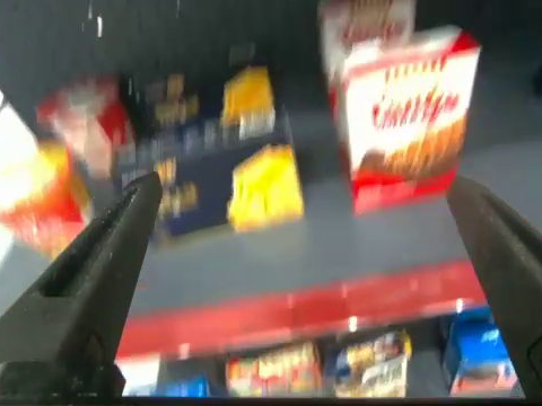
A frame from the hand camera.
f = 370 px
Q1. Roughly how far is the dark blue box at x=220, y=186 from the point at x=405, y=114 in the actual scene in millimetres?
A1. 169

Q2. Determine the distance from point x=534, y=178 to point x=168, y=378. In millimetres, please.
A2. 619

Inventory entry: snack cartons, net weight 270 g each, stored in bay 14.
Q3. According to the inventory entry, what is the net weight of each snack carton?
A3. Each snack carton has a net weight of 270 g.

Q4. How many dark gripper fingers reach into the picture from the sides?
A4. Two

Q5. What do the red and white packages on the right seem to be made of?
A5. Cardboard or paperboard

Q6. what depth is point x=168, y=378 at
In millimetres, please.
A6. 642

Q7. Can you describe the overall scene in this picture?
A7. A blurry view looks down on packaged goods standing on a grey surface with a red strip along its front edge. There are dark blue and yellow packages toward the left, red and white ones toward the right, and more colourful packets below the strip. Dark gripper fingers come in from both sides.

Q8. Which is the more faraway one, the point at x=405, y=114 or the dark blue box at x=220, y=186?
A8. dark blue box

